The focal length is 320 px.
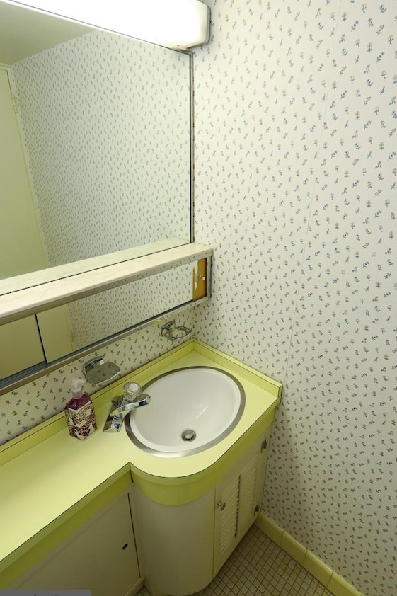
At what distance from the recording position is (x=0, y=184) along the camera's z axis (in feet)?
3.77

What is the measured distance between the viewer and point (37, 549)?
924 mm

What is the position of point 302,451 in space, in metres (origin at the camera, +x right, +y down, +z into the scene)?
(0.44, 0.64, 1.35)

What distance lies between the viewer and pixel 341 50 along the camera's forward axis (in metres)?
0.80

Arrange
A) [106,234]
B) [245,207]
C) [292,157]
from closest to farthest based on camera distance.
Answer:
1. [292,157]
2. [245,207]
3. [106,234]

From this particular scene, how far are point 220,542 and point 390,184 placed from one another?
1.51m

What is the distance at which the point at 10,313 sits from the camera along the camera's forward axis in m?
0.86

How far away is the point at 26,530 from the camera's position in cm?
90

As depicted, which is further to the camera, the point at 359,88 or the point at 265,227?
the point at 265,227

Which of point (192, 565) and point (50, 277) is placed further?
point (192, 565)

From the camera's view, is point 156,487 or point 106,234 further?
point 106,234

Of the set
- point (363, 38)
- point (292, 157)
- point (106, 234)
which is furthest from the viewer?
point (106, 234)

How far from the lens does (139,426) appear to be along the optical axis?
4.09 ft

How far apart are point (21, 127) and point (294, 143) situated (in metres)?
0.98

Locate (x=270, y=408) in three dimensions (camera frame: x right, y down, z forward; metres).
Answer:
(0.30, 0.45, 1.31)

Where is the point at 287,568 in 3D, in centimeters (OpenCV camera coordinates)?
(43, 129, 156)

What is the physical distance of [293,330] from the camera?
119cm

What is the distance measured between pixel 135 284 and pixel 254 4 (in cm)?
96

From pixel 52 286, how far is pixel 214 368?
810 mm

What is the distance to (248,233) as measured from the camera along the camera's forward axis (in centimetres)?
120

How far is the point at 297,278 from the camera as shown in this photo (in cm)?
111

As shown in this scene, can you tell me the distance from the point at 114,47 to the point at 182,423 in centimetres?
152

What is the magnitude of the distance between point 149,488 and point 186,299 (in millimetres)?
710
